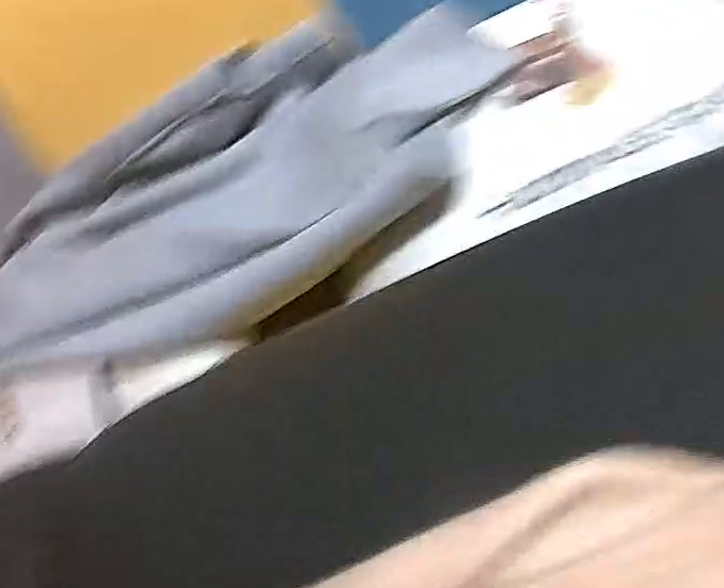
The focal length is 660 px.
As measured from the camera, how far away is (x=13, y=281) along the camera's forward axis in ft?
2.022

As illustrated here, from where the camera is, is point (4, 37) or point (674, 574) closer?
point (674, 574)

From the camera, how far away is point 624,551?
13.5 centimetres

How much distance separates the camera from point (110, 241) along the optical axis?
59.3 centimetres

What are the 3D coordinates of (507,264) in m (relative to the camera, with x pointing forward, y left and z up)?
(0.258, -0.058, 0.013)

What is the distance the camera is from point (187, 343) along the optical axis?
0.531 metres

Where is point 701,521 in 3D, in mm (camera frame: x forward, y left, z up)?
(132, -81, -47)

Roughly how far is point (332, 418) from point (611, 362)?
102 mm

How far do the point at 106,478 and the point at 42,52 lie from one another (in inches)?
23.81

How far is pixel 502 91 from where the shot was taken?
1.710 feet

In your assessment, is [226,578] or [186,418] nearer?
[226,578]

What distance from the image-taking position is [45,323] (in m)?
0.569

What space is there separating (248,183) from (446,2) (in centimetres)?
31.3

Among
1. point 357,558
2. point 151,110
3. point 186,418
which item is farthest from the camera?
point 151,110

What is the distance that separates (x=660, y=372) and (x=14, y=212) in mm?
777

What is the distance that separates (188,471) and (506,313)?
0.139 metres

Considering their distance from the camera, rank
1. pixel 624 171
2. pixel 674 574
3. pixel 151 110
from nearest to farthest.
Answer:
pixel 674 574
pixel 624 171
pixel 151 110

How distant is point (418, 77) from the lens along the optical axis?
1.748ft

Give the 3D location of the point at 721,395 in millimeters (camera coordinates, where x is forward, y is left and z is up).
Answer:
(174, -108, -24)

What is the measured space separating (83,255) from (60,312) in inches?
2.43

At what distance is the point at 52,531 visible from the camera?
10.20 inches

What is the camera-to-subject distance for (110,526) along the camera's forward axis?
0.805 ft

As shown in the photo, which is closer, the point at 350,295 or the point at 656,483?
the point at 656,483
